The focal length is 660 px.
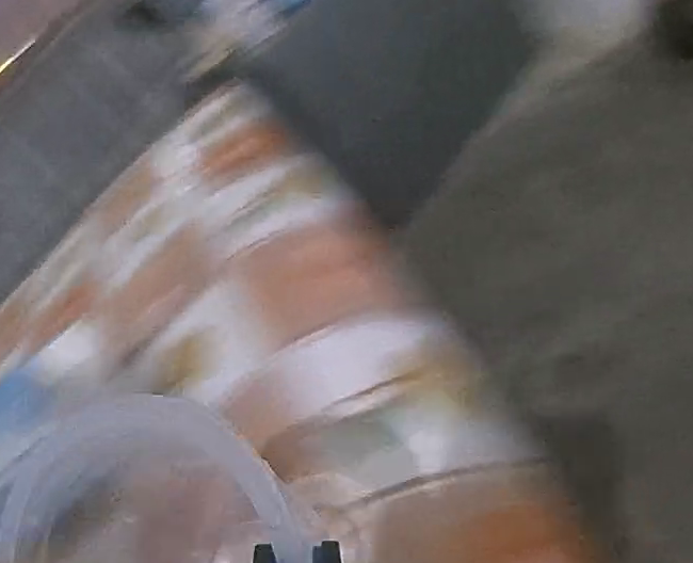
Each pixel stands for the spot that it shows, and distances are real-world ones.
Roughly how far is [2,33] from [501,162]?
1803mm

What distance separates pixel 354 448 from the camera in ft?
0.749

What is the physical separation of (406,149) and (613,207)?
0.357 meters

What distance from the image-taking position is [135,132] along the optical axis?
2.284m

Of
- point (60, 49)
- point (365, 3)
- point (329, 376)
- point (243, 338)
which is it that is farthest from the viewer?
point (60, 49)

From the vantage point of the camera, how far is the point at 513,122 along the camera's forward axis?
3.791ft

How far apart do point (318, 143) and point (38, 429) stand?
2.473 ft

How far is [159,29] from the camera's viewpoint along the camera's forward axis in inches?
85.07

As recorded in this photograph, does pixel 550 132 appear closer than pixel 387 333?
No

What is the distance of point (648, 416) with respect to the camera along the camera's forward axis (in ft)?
2.189

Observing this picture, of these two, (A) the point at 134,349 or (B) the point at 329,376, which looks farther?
(A) the point at 134,349

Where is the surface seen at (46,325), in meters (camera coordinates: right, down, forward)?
(-0.249, 0.030, 0.509)

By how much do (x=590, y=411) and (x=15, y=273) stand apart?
221.7 cm

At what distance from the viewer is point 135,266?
454 mm

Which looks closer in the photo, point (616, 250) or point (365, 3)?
point (616, 250)

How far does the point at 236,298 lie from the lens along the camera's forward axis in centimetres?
34.0

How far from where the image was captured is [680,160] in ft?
2.856

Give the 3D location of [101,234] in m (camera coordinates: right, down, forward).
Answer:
(-0.211, -0.047, 0.547)

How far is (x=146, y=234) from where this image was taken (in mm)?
480

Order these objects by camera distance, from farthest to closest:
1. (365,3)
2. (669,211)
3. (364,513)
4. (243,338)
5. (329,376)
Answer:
(365,3)
(669,211)
(243,338)
(329,376)
(364,513)

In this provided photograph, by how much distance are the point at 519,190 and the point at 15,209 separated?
1.905 meters

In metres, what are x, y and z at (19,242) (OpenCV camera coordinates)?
(-1.213, -0.187, 2.266)

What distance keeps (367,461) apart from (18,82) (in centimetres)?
229.5
